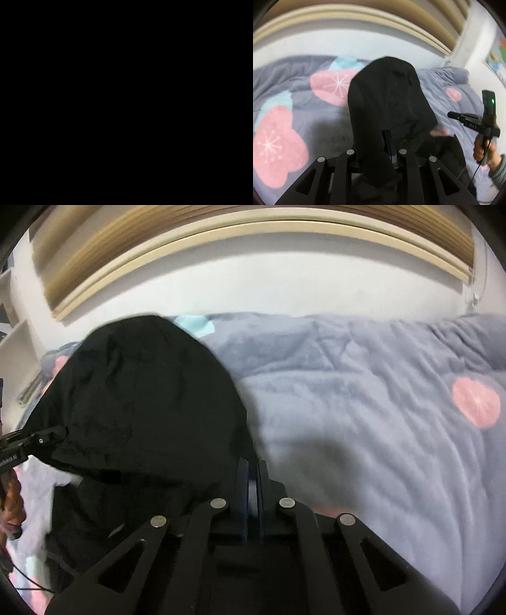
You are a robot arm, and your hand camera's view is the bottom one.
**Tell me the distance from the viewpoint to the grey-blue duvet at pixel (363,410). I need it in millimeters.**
255

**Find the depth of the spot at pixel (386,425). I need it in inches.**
9.2

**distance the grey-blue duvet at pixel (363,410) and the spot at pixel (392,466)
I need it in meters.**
0.094

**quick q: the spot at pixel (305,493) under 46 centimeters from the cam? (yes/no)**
yes

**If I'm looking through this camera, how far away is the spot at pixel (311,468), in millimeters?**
224

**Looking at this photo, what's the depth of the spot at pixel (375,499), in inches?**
7.3

